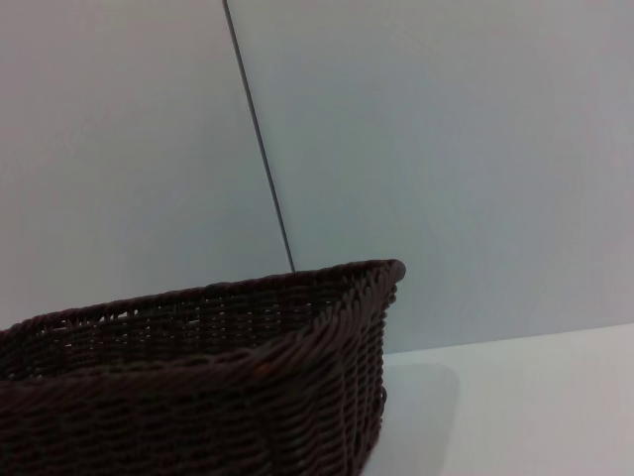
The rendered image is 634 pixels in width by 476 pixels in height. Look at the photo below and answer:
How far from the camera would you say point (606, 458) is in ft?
0.900

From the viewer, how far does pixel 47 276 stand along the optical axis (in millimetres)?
479

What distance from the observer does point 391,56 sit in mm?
370

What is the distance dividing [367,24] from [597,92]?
14.0 cm

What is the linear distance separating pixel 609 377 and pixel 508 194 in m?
0.119

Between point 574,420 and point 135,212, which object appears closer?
point 574,420

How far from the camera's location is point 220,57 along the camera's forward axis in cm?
39.6

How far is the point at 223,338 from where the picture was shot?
0.393 metres

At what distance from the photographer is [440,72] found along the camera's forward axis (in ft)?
1.198

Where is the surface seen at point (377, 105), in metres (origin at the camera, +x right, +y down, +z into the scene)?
(0.034, -0.085, 0.380)

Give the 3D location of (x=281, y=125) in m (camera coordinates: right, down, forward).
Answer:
(-0.028, -0.076, 0.399)

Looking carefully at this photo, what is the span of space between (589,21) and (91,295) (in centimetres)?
39.3

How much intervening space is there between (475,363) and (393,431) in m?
0.083

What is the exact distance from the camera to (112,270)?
462 mm

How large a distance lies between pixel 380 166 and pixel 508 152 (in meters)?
0.079

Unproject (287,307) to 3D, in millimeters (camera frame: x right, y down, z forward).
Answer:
(-23, 44, 381)

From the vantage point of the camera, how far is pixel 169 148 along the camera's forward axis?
0.423 metres

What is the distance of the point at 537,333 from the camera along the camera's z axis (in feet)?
1.302
